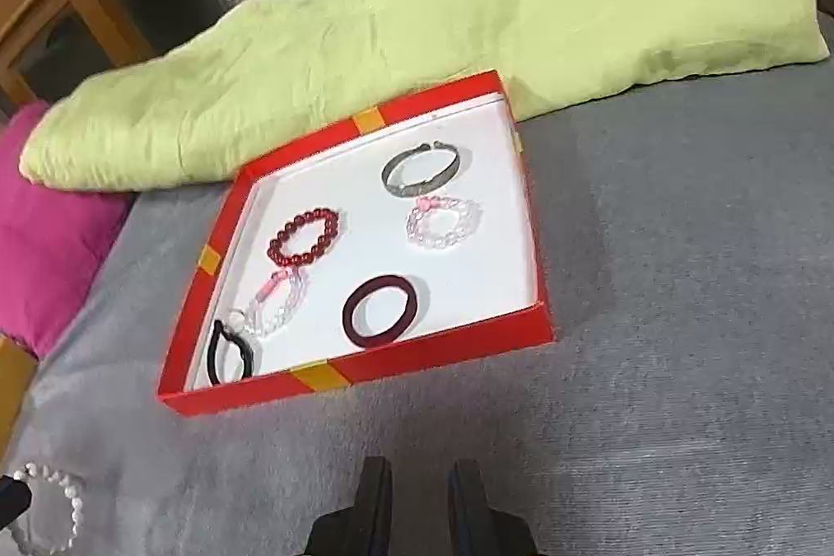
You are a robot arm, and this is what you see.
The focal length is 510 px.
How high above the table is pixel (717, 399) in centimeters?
0.0 centimeters

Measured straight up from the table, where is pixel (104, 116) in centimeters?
15.3 centimeters

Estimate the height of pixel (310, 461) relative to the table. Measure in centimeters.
0.0 centimeters

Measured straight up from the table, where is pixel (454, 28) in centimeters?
7.0 centimeters

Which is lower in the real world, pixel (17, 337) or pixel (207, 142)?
pixel (17, 337)

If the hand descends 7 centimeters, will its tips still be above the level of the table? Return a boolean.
true

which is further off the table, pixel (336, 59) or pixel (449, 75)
pixel (336, 59)

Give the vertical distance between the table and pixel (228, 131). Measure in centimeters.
7.4 centimeters

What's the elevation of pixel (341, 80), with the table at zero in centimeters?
6.9 centimeters

